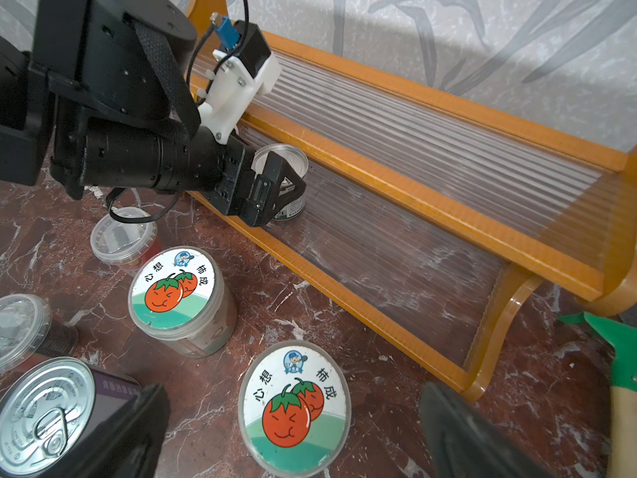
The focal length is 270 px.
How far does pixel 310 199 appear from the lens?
415mm

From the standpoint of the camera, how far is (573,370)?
1.012 feet

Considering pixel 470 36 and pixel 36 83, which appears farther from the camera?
pixel 470 36

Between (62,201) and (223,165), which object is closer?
(223,165)

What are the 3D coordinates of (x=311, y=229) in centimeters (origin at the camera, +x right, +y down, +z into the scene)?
(-1.3, -1.3, 38.5)

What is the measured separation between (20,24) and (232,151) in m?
0.57

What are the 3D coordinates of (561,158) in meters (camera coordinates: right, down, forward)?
(0.202, -0.063, 0.247)

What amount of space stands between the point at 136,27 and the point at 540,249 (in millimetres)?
267

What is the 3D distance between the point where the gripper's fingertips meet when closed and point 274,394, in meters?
0.12

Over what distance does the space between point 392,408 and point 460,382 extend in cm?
6.9

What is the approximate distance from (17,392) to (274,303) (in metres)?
0.23

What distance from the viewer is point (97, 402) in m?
0.19

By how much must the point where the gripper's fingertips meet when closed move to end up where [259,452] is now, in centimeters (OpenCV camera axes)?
(-3.2, 8.4, 8.4)

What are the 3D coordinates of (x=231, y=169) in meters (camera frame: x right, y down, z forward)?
(-0.080, -0.059, 0.238)

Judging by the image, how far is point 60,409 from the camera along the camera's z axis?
18.4 centimetres

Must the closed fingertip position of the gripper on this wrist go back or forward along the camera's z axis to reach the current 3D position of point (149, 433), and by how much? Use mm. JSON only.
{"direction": "back", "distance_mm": 18}

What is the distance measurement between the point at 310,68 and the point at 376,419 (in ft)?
1.19

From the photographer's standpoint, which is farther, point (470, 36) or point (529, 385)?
point (470, 36)

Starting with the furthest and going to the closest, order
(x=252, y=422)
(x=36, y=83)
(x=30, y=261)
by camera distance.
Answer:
(x=30, y=261)
(x=252, y=422)
(x=36, y=83)

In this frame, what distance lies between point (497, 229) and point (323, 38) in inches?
21.76

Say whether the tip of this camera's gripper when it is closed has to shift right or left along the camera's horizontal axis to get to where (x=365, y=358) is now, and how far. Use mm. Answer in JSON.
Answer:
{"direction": "right", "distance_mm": 58}

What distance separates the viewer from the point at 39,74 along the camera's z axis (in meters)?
0.13

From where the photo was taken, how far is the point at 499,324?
11.23 inches

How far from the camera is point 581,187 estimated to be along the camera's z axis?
23.3cm

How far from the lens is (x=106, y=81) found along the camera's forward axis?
0.468ft

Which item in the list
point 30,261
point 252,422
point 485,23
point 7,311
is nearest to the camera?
point 252,422

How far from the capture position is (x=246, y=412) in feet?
0.62
